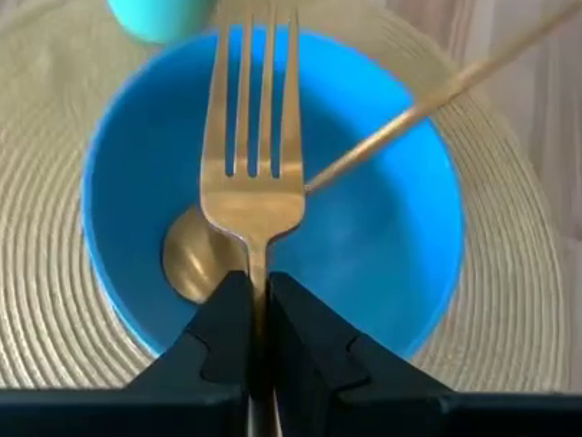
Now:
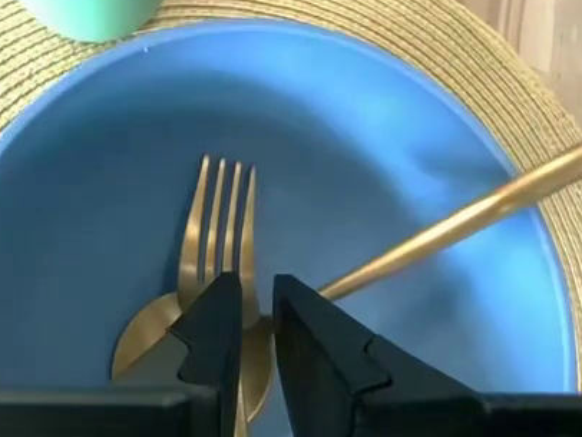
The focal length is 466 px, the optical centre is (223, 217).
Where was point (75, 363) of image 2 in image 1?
[148, 240]
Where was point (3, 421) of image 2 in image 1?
on the gripper
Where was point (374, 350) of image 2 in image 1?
on the gripper
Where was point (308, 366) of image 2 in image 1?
on the gripper
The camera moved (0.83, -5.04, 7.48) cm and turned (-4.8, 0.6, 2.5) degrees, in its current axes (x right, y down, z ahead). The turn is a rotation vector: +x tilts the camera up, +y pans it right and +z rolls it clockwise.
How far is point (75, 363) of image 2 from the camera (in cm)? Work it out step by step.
Same point in image 1: (148, 240)
Lens distortion: small
With the camera's turn undone = (148, 240) rotated by (4.8, -0.6, -2.5) degrees = (143, 204)
Parallax in y = 204 - 363 = -159 px
Pixels from centre = 204 - 217 = -13 px
Depth = (focal length * move down - pixels from centre * move ahead) / parallax = (466 * (-5.04) - (-13) * 7.48) / (-159) = (-2348.64 - (-97.24)) / (-159) = -2251.4 / (-159) = 14.2 cm
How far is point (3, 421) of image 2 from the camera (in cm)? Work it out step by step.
Same point in image 1: it moves with the camera, so can't triangulate
Estimated depth ≈ 3.4 cm
